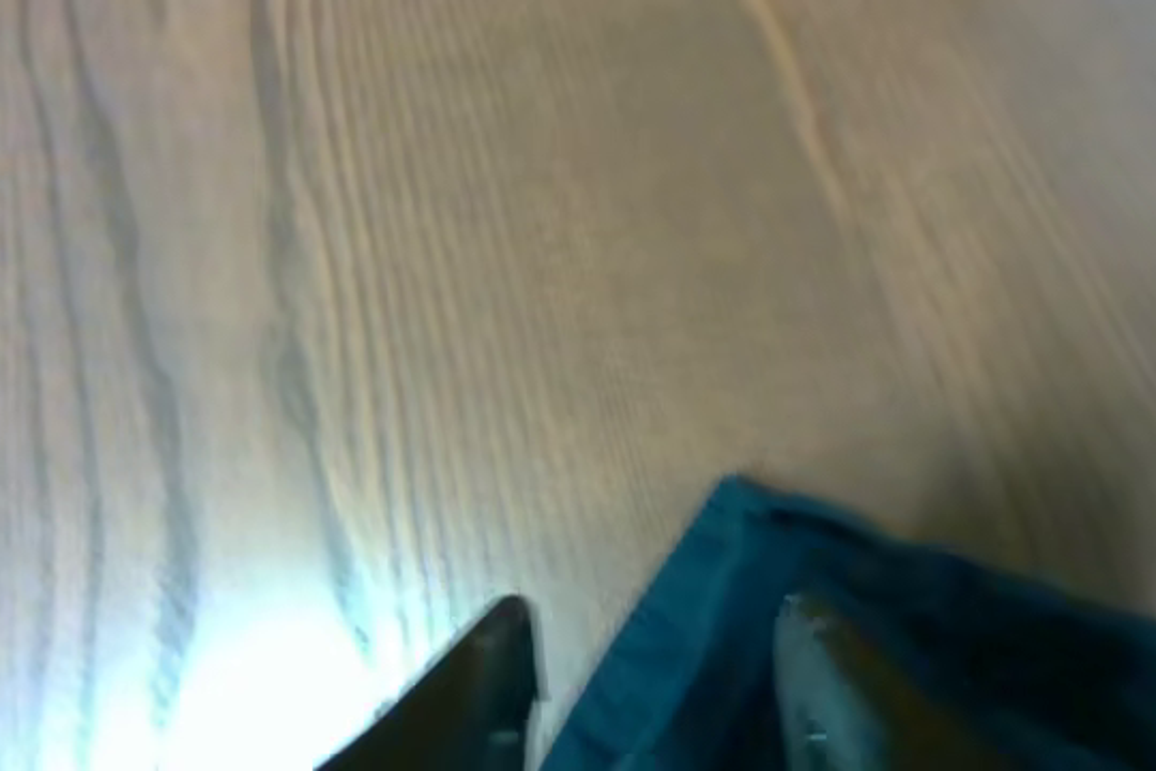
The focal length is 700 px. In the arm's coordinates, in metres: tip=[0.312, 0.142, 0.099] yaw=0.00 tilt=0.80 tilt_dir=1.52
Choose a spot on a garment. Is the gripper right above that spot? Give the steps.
Garment: pixel (1080, 684)
Spot straight below the gripper: (632, 633)
Gap right in the picture ≈ 0.134 m
Gap up in the picture ≈ -0.014 m
Picture right, in the arm's axes = (cos(yaw), sin(yaw)) = (cos(0.00), sin(0.00)) = (1.000, 0.000)
Picture up, in the arm's axes = (-sin(yaw), cos(yaw)) = (0.000, 1.000)
Move = gap right * picture right + gap up * picture up = 0.134 * (1.000, 0.000) + (-0.014) * (0.000, 1.000) = (0.134, -0.014) m
Target = tip + move = (0.312, 0.142) + (0.134, -0.014) = (0.446, 0.128) m
Length of the move = sqrt(0.134^2 + (-0.014)^2) = 0.135 m
Lined up (within 0.02 m)? 0.135 >= 0.02, so no
